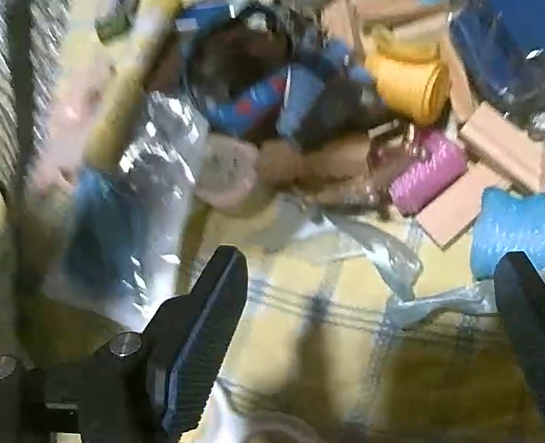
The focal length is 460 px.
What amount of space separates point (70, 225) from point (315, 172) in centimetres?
13.3

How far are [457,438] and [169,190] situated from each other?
0.515 ft

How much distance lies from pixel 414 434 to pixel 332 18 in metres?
0.20

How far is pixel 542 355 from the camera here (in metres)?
0.08

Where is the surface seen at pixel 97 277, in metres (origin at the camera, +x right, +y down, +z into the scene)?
(-0.084, 0.029, 0.210)

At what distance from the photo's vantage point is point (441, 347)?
0.525ft

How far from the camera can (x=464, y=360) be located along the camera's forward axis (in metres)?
0.15

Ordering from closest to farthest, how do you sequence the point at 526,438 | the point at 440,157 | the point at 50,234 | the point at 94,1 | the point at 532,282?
the point at 532,282 < the point at 526,438 < the point at 440,157 < the point at 50,234 < the point at 94,1

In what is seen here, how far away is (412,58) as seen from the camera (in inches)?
6.25

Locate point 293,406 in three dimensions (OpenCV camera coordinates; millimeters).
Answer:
(5, 73, 173)

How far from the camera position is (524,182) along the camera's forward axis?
15.4 centimetres

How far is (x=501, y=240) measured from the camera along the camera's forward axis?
0.476 feet

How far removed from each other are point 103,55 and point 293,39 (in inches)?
7.05

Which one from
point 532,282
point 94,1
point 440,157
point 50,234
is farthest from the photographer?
point 94,1

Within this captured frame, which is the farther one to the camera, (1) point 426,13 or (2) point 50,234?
(2) point 50,234

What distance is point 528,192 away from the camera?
0.509 feet

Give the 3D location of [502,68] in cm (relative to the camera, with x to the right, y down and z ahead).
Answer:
(8.7, -5.7, 15.3)

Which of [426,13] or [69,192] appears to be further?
[69,192]

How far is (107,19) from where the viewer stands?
0.29 meters

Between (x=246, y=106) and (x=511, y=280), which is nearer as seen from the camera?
(x=511, y=280)

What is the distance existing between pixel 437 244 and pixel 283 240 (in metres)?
0.07

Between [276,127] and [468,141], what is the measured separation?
79 millimetres

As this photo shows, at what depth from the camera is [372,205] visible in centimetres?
19.1
